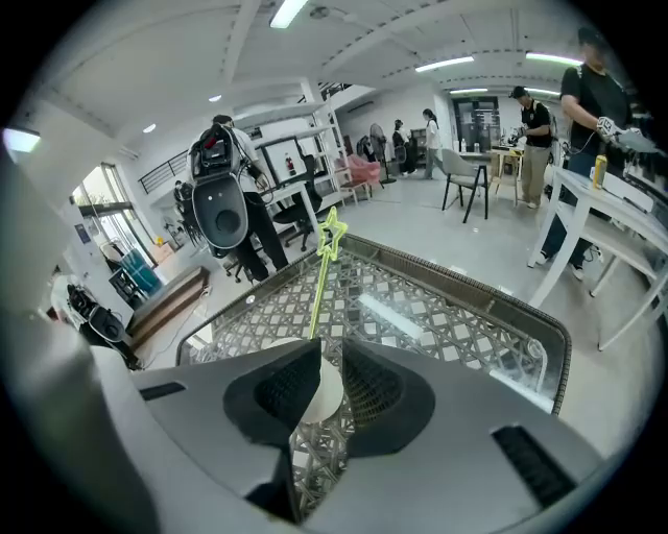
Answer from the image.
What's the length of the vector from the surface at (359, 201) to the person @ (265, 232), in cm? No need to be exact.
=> about 199 centimeters
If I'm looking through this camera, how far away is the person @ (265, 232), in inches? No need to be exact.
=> about 46 inches
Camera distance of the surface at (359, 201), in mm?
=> about 2670 millimeters
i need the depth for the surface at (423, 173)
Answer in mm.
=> about 3396 millimeters
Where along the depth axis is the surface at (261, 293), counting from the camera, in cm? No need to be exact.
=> about 39 centimeters
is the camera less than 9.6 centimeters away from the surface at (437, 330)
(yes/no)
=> no
